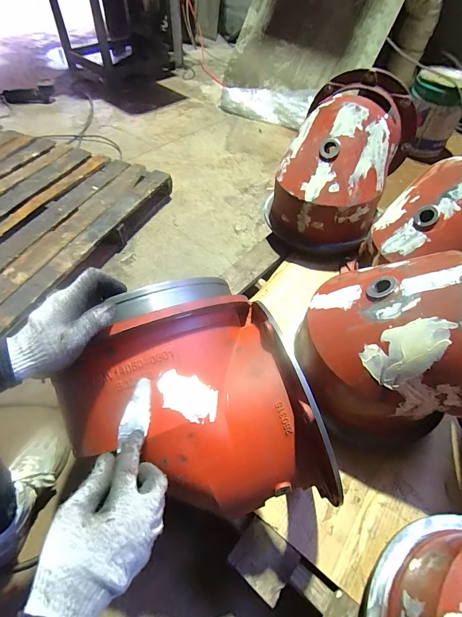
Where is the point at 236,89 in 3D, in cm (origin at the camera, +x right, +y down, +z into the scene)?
(3.2, -119.5, 174.9)

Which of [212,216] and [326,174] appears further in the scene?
[212,216]

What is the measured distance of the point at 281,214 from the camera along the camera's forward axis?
0.937 metres

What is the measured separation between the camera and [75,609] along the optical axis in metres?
0.259

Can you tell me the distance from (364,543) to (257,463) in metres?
0.321

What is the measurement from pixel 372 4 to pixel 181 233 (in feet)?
4.404

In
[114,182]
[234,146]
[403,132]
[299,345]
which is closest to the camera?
[299,345]

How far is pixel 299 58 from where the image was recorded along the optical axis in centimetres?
166.9

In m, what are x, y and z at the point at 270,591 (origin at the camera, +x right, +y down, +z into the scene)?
(0.063, 0.447, 0.505)

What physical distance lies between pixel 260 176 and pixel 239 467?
1.236m

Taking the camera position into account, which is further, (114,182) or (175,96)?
(175,96)

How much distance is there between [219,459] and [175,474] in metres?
0.057

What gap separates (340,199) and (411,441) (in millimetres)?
576

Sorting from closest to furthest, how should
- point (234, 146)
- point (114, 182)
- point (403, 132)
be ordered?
point (403, 132) < point (114, 182) < point (234, 146)

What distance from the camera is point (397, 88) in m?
0.838

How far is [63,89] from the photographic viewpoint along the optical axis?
2077 millimetres

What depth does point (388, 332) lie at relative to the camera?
0.498 m

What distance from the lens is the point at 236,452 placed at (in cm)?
40.0

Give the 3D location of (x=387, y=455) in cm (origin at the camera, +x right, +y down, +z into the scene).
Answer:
(31.1, 29.2, 63.6)

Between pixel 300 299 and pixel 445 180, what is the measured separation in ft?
1.371

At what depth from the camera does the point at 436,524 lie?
1.721 feet

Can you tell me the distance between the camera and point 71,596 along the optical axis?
0.855 feet

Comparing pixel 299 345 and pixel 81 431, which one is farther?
pixel 299 345
